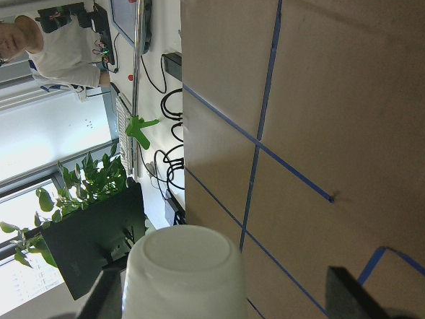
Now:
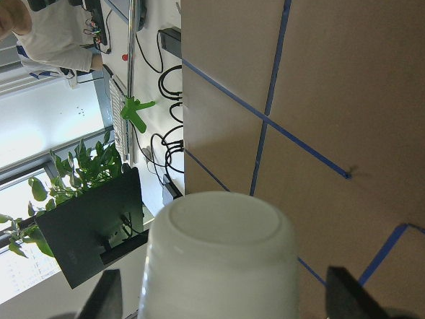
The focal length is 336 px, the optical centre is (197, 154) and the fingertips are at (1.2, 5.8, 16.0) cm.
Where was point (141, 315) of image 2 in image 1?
out of view
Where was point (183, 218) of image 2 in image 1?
[154, 249]
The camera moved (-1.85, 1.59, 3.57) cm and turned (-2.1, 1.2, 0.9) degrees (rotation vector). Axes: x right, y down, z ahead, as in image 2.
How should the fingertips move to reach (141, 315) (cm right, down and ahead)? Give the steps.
In image 1: out of view, so can't triangulate
Depth by eye ≈ 14.1 cm
Right of the camera = (x − centre x) × depth / focal length = (141 − 197) × 14.1 / 336 = -2.4 cm
Down from the camera = (y − centre y) × depth / focal length = (315 − 154) × 14.1 / 336 = 6.8 cm
Offset = (right, down, depth) − fingertips = (-2.4, 6.8, 14.1) − (1.2, 5.8, 16.0) = (-3.6, 1.0, -1.9) cm
Is that point where the fingertips would close? maybe
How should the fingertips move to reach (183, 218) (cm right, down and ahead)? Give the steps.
In image 1: (154, 249)
Lens distortion: small
Without the rotation = (154, 249) rotated by (2.1, -1.2, -0.9) degrees = (149, 237)
Shift in x = 149 − 183 = -34 px
Pixels from centre = 149 − 197 = -48 px
Depth = (focal length × move right − pixels from centre × move ahead) / shift = (336 × (-1.85) − (-48) × 3.57) / (-34) = (-621.6 − (-171.36)) / (-34) = -450.24 / (-34) = 13.2 cm
Right of the camera = (x − centre x) × depth / focal length = (183 − 197) × 13.2 / 336 = -0.5 cm
Down from the camera = (y − centre y) × depth / focal length = (218 − 154) × 13.2 / 336 = 2.5 cm
Offset = (right, down, depth) − fingertips = (-0.5, 2.5, 13.2) − (1.2, 5.8, 16.0) = (-1.7, -3.3, -2.8) cm
Is that point where the fingertips would close? no
